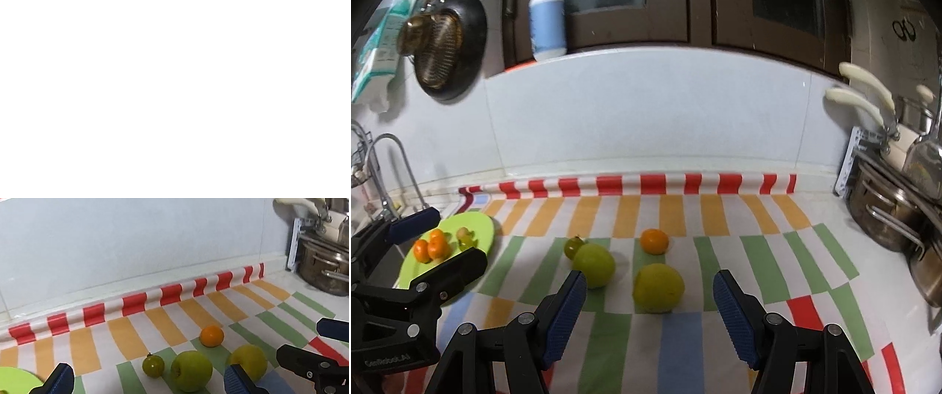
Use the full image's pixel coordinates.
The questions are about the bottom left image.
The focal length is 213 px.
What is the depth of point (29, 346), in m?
0.324
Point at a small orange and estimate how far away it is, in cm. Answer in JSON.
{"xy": [211, 335], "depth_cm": 29.6}
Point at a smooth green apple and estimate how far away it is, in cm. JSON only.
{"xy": [191, 371], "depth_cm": 22.2}
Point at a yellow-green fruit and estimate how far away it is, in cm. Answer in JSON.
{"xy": [248, 361], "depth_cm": 22.4}
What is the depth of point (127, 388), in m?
0.251
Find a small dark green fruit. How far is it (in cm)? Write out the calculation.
Location: (153, 366)
Edges: (142, 362), (164, 370)
Span in the image = √((164 − 142)² + (370 − 362)²) = 23 px
Real span ≈ 2.9 cm
Depth = focal length × real span / span in the image = 213 × 2.9 / 23 = 26.9 cm
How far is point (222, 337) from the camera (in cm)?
29.9
